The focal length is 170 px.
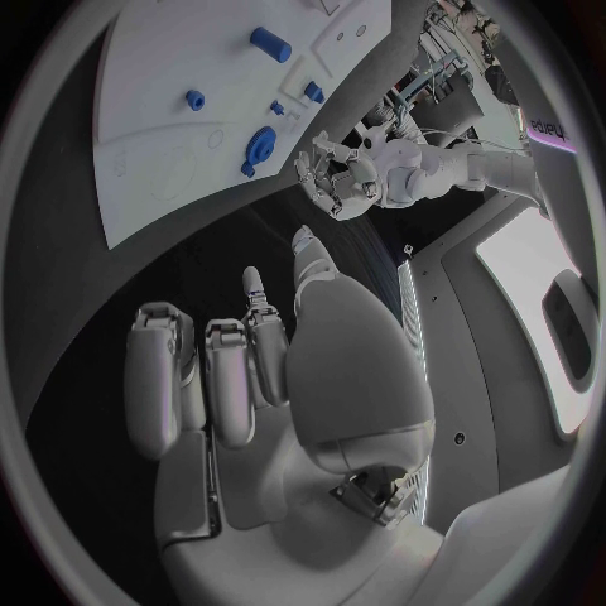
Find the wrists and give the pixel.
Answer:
[405,176]

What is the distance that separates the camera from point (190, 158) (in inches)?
5.85

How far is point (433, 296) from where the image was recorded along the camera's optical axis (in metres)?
1.703

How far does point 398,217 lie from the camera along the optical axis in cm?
228.8

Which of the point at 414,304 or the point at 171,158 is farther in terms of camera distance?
the point at 414,304

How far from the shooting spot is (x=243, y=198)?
363mm

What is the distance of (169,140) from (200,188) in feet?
0.324

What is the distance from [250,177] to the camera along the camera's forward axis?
10.47 inches

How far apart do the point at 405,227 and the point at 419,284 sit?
80.8cm

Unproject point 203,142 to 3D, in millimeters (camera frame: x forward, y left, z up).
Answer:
(147, 111, 151)

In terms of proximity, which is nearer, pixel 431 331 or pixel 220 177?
pixel 220 177

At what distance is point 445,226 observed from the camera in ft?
6.953

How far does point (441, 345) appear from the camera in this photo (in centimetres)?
127.9

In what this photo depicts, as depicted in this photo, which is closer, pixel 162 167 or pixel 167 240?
pixel 162 167

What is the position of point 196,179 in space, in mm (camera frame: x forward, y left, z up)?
(185, 139, 135)

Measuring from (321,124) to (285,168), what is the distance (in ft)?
0.454

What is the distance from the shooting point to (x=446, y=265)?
5.852ft

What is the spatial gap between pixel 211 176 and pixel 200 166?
0.035 metres
